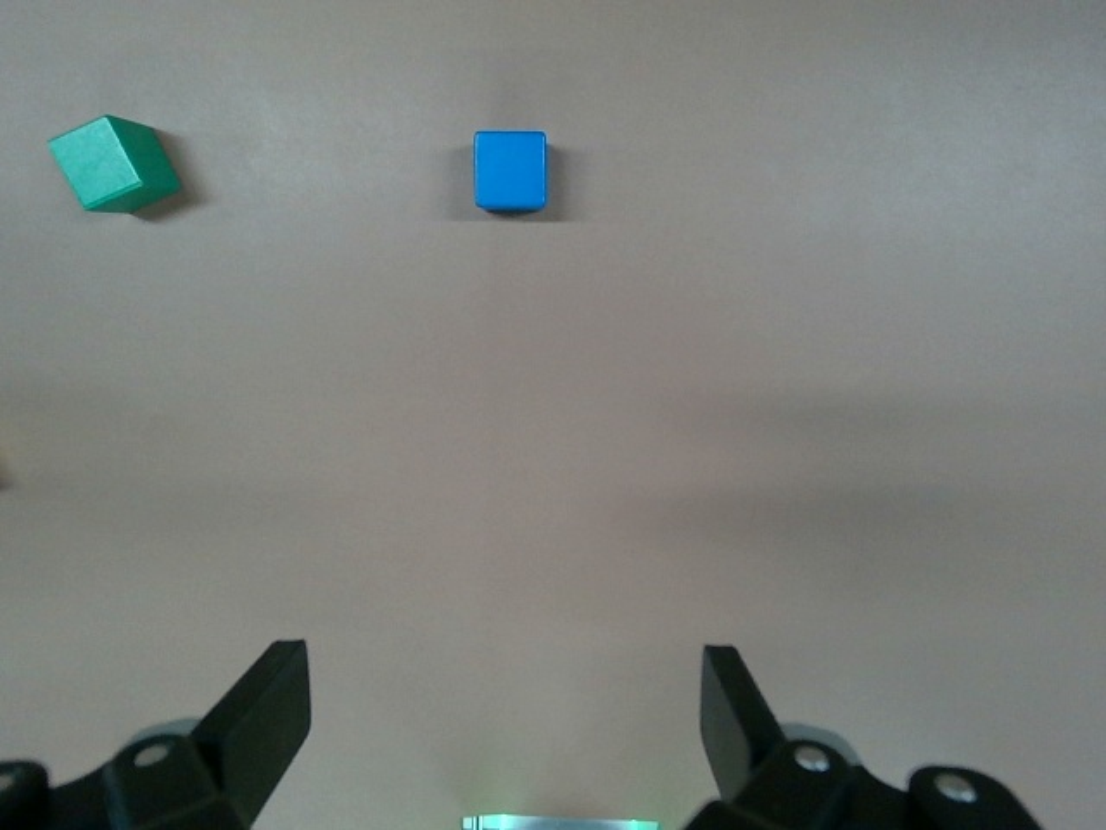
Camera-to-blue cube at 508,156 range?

0.45 m.

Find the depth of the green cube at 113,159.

0.46 m.

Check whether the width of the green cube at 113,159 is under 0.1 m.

Yes.

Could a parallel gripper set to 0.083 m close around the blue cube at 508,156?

Yes.

